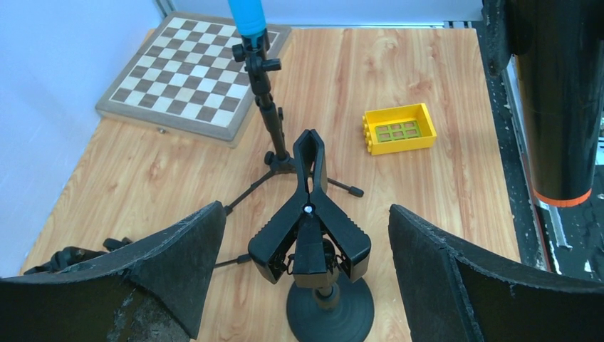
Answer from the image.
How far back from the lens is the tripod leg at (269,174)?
18.2 in
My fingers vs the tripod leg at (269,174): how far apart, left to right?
2.2 in to the left
